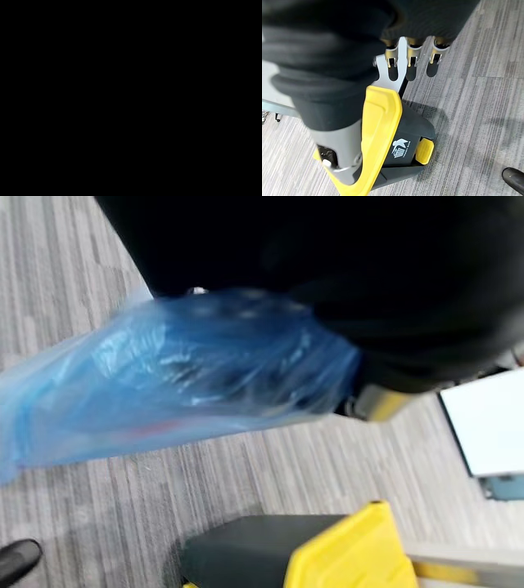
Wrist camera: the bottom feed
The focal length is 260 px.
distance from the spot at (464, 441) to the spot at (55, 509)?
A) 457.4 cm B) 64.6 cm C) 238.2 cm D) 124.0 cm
C

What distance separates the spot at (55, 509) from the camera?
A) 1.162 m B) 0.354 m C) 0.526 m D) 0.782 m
C

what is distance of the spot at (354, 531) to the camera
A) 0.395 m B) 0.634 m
A

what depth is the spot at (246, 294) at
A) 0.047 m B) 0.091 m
B

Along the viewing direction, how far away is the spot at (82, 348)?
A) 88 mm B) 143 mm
A

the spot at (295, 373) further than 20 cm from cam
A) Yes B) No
B

